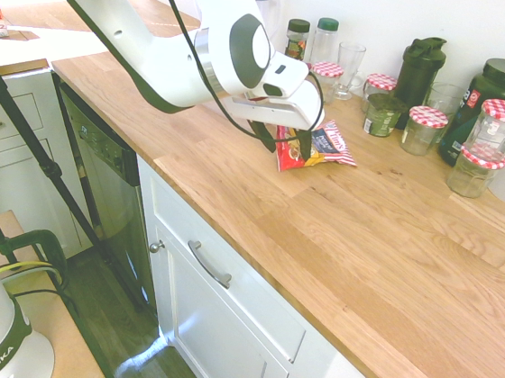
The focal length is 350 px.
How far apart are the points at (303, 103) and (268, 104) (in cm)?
7.9
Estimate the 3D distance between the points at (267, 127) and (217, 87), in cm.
25.8
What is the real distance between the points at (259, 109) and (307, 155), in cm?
12.6
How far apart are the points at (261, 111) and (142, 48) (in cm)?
24.5
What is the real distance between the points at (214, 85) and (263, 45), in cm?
8.7
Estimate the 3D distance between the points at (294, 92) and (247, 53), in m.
0.13
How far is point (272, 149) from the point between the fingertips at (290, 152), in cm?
4.1
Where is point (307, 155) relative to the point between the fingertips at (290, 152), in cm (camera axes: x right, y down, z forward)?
2.6, 0.6, -4.5
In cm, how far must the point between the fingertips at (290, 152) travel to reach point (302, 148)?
6.0
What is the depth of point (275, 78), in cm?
53.0
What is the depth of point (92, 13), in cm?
36.6
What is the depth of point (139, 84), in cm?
46.1
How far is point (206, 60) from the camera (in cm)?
43.0
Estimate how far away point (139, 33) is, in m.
0.43
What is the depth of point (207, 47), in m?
0.43
